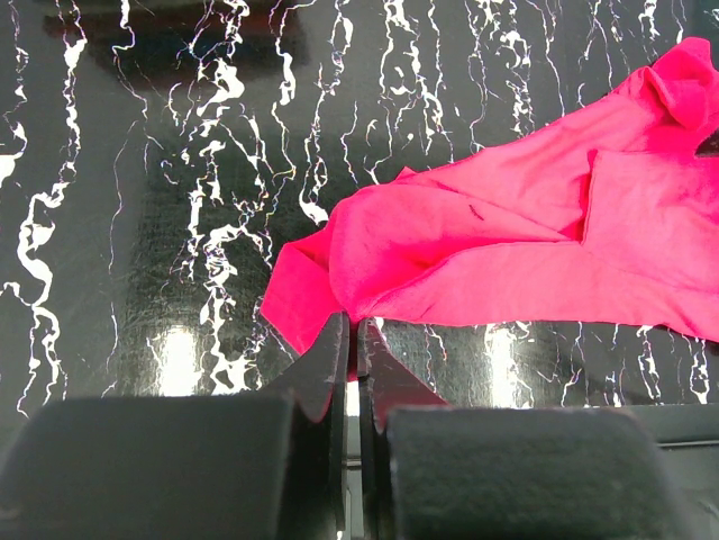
**Estimate how far the spot at pixel 467,263 lies from the spot at pixel 369,161 in the physical scene.
[A] 1 inch
[B] 10 inches
[C] 5 inches
[D] 3 inches**
[C] 5 inches

**Estimate how far the spot at pixel 639,282 lies from the spot at pixel 571,87 in the physical scene.
[A] 5 inches
[B] 9 inches
[C] 25 inches
[D] 15 inches**
[B] 9 inches

**Estimate how far the spot at pixel 246,271 lies from the spot at pixel 499,43 in the physical scene.
[A] 14 inches
[B] 26 inches**
[A] 14 inches

